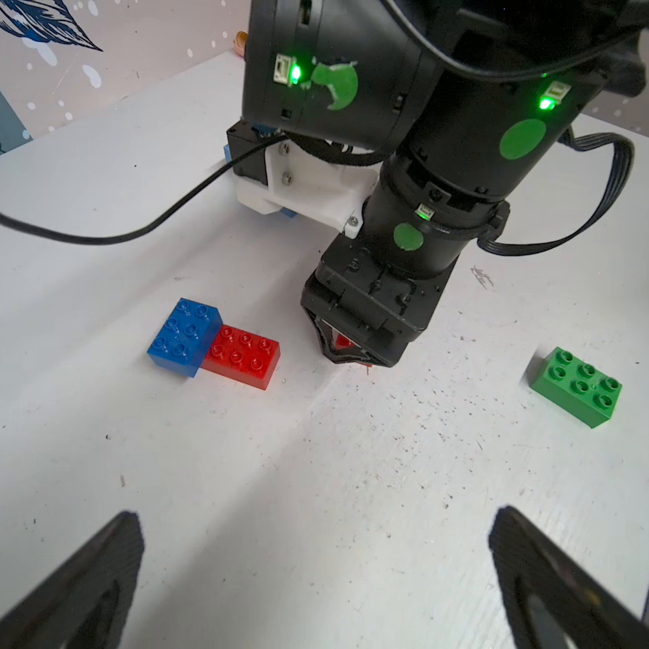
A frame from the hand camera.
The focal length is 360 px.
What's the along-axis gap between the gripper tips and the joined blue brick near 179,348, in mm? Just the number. 159
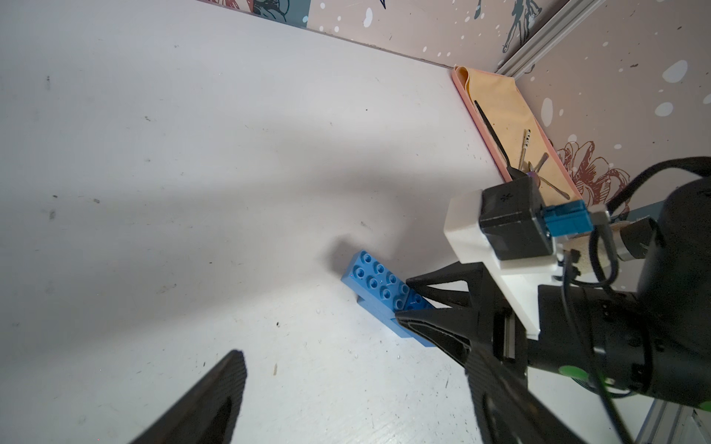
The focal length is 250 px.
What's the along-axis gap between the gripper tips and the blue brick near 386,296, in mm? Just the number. 115
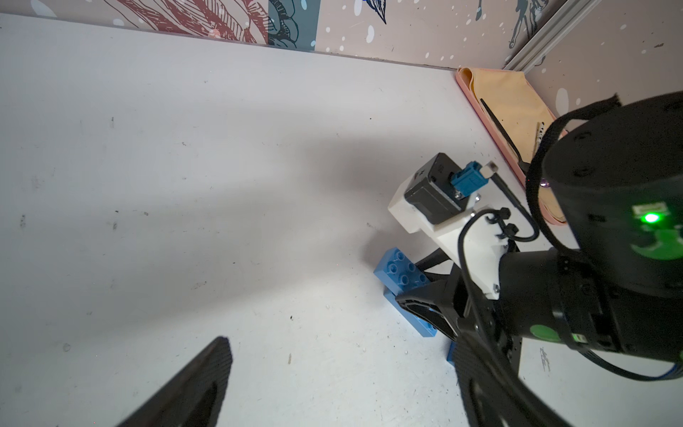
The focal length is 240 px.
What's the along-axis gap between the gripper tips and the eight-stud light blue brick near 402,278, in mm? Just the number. 125
